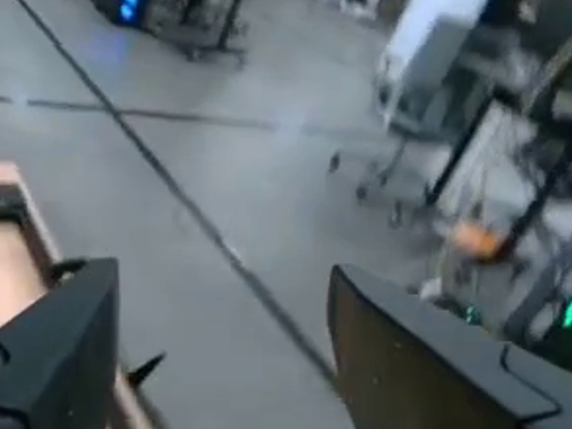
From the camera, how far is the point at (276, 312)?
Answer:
roughly 8.7 feet
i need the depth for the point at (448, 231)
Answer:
roughly 12.6 feet
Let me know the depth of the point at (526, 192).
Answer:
roughly 12.4 feet
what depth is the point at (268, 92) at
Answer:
roughly 17.1 feet
